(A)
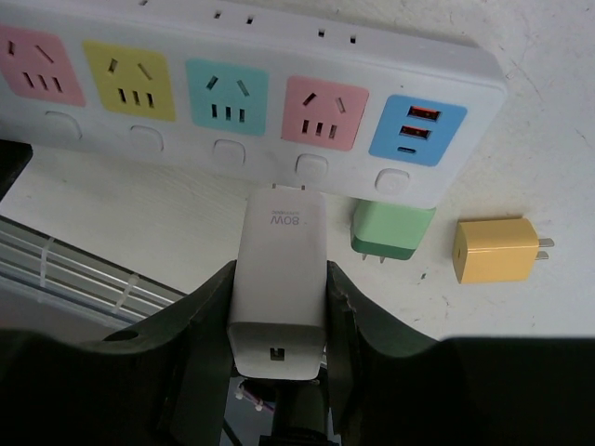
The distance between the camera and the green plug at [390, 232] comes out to 0.219m.
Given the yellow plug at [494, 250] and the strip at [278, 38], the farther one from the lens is the yellow plug.
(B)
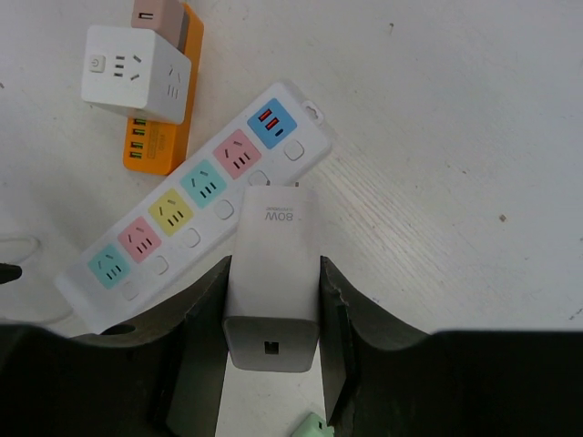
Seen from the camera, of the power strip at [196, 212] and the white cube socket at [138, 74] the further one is the power strip.
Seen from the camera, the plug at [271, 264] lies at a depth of 0.120m.
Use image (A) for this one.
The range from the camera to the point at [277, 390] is 0.430m.
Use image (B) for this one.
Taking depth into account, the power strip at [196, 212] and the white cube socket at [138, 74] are 0.126m apart.
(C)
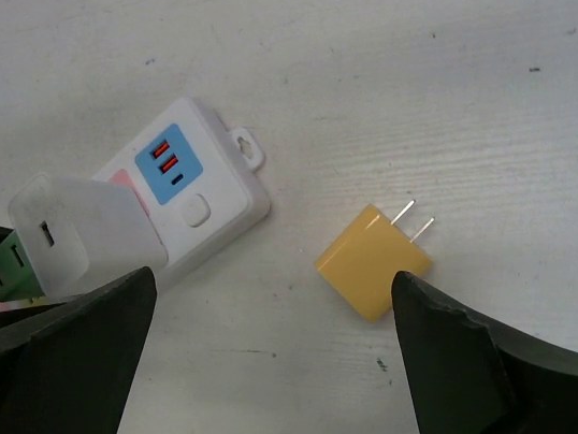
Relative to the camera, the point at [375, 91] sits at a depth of 0.228m.
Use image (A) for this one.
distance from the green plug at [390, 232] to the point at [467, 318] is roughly 0.163m
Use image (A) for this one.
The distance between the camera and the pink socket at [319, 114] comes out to 0.164m.
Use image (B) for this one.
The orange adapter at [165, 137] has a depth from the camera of 0.331m.
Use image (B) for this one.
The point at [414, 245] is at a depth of 0.342m.
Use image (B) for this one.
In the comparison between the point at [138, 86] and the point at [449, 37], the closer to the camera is the point at [138, 86].
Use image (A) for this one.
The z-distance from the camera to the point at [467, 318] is 0.324m.
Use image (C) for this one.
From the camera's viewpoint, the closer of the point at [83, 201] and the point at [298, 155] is the point at [83, 201].
